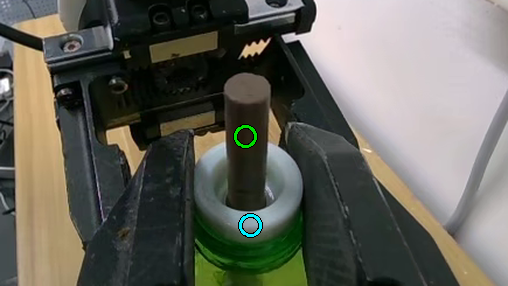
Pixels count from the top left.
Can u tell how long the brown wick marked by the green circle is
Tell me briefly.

Looks like 1.0in.

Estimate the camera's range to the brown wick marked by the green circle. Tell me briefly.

Depth: 3.0in.

